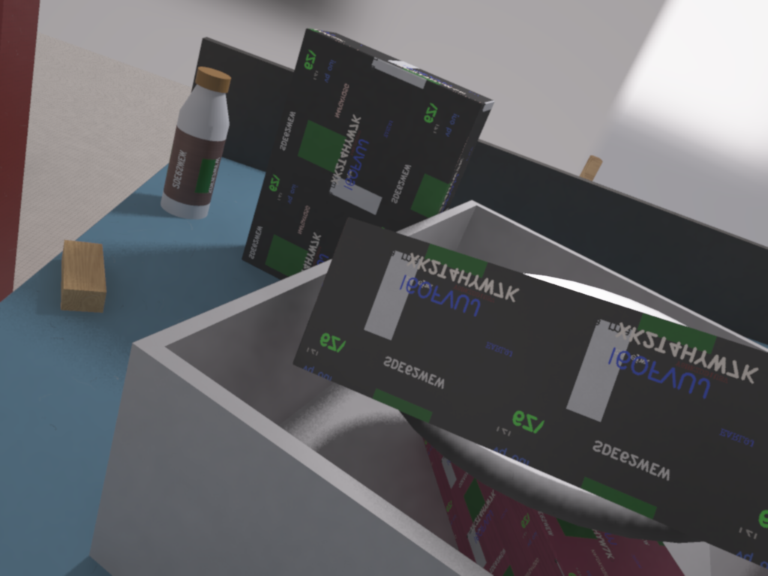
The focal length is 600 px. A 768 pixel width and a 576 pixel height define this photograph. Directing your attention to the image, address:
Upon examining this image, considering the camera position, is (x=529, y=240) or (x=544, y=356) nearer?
(x=544, y=356)

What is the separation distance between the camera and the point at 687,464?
0.214 metres

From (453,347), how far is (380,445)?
177mm

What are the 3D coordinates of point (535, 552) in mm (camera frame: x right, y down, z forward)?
(71, 124, 280)

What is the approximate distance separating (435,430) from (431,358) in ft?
0.229

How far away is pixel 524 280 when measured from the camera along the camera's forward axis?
9.47 inches

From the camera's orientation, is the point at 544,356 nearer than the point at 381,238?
Yes

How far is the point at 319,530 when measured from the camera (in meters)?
0.201

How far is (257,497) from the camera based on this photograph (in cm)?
21.1

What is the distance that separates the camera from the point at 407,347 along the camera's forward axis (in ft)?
0.823

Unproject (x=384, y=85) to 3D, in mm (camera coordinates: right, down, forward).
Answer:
(0, -157, 464)

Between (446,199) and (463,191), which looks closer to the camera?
(446,199)

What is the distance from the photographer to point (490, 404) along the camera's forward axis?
0.779ft

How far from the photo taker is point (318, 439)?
1.255 feet

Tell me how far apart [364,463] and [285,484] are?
0.599 ft

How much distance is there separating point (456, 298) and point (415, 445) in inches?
7.66

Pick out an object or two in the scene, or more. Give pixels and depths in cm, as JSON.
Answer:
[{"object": "block", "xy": [82, 277], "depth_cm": 41.9}]

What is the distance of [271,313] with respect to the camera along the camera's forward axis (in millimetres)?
290
